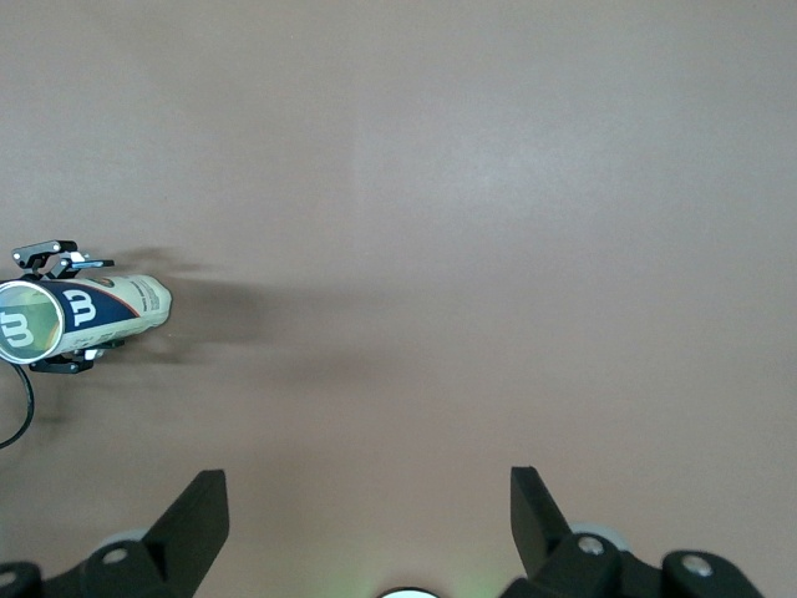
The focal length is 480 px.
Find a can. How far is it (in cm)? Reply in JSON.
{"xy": [47, 317], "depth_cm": 44.4}
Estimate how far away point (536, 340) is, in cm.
63.9
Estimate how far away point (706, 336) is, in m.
0.630
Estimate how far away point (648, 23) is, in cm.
56.9
